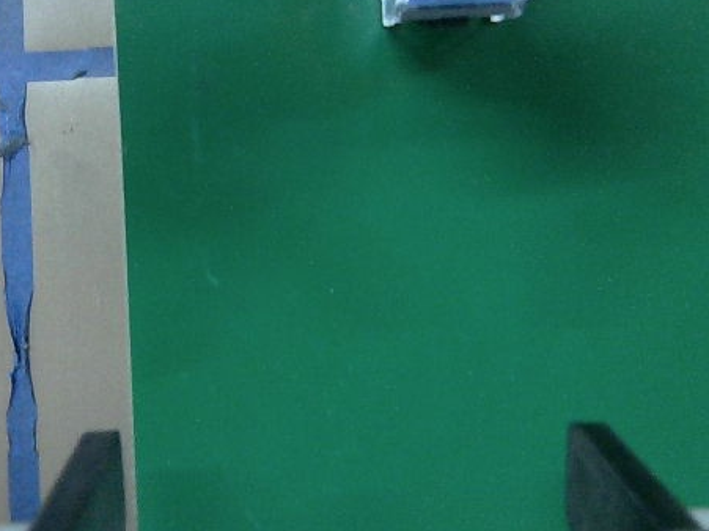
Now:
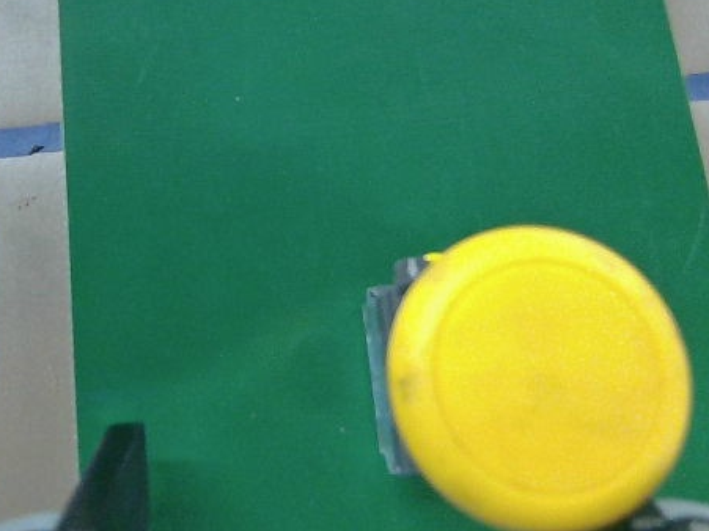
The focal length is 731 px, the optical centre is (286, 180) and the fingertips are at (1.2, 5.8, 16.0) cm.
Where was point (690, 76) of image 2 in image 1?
out of view
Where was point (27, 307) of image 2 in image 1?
[74, 229]
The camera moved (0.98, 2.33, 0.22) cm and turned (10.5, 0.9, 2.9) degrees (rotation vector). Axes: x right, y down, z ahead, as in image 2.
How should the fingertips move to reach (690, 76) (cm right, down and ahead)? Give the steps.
Same point in image 1: out of view, so can't triangulate
Depth by eye ≈ 25.5 cm
Right of the camera = (x − centre x) × depth ÷ focal length = (690 − 286) × 25.5 ÷ 731 = 14.1 cm
Down from the camera = (y − centre y) × depth ÷ focal length = (76 − 180) × 25.5 ÷ 731 = -3.6 cm
Offset = (right, down, depth) − fingertips = (14.1, -3.6, 25.5) − (1.2, 5.8, 16.0) = (12.9, -9.4, 9.5) cm
Between the fingers? no
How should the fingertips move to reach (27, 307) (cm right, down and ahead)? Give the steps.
Same point in image 1: (74, 229)
Lens distortion: small
Corrected for the turn = (74, 229) rotated by (-10.5, -0.9, -2.9) degrees = (61, 379)
Disparity in y = 379 − 307 = 72 px
Pixels from centre = 379 − 180 = 199 px
Depth = (focal length × move down − pixels from centre × move ahead) ÷ disparity = (731 × 2.33 − 199 × 0.22) ÷ 72 = (1703.23 − 43.78) ÷ 72 = 1659.45 ÷ 72 = 23.0 cm
Right of the camera = (x − centre x) × depth ÷ focal length = (27 − 286) × 23.0 ÷ 731 = -8.1 cm
Down from the camera = (y − centre y) × depth ÷ focal length = (307 − 180) × 23.0 ÷ 731 = 4.0 cm
Offset = (right, down, depth) − fingertips = (-8.1, 4.0, 23.0) − (1.2, 5.8, 16.0) = (-9.3, -1.8, 7.0) cm
Between the fingers? no
